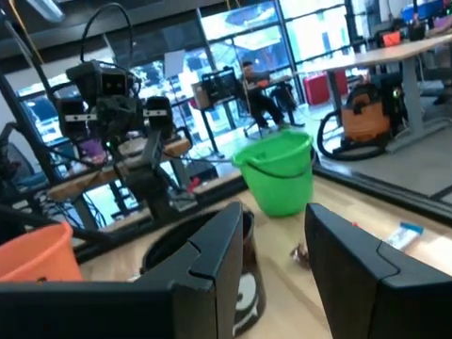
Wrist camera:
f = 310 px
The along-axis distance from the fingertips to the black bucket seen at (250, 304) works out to 0.191 metres.
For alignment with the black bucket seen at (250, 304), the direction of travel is left.
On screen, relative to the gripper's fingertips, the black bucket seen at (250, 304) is lower.
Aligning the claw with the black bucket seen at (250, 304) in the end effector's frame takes 0.013 metres left and 0.228 metres down.
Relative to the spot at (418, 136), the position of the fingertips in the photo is lower.
